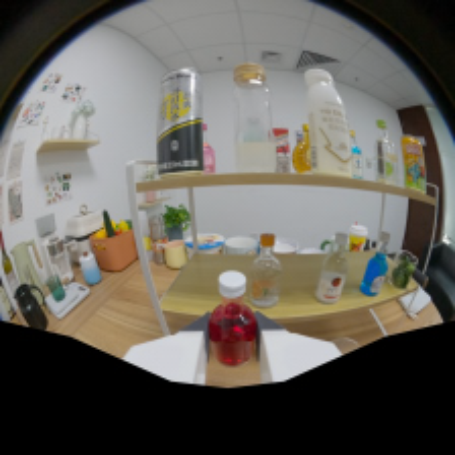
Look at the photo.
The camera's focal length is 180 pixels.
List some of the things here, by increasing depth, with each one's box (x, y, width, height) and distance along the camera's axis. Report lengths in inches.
white milk bottle: [305, 69, 46, 108], 5.5 in
clear glass bottle: [234, 63, 42, 110], 6.4 in
black silver can: [156, 67, 47, 110], 6.5 in
clear glass bottle: [315, 234, 32, 69], 7.5 in
clear glass bottle: [250, 234, 32, 75], 7.9 in
clear glass bottle: [349, 130, 15, 49], 9.1 in
yellow bottle: [292, 124, 19, 51], 10.2 in
clear glass bottle: [203, 124, 12, 51], 11.0 in
blue bottle: [79, 252, 23, 32], 19.2 in
orange basket: [89, 230, 49, 42], 22.7 in
white bowl: [272, 238, 27, 16], 25.7 in
green potted plant: [162, 203, 29, 37], 54.7 in
clear glass bottle: [272, 128, 18, 45], 70.8 in

